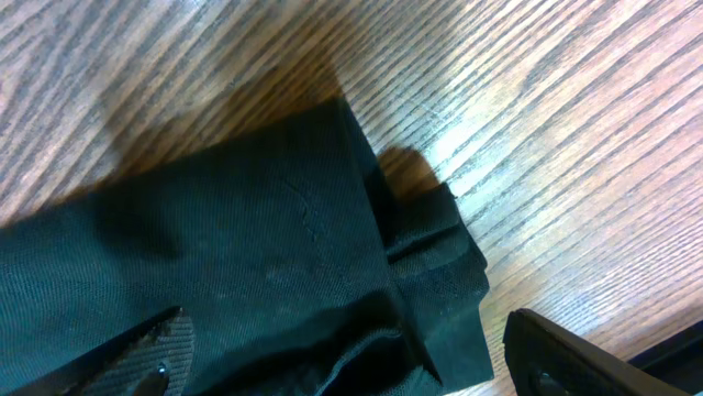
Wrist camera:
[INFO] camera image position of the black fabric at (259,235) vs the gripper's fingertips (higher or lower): higher
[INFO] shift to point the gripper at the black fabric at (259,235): left: 26 mm, up: 16 mm
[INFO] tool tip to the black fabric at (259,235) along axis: 20 mm
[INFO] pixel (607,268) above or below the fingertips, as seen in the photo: above
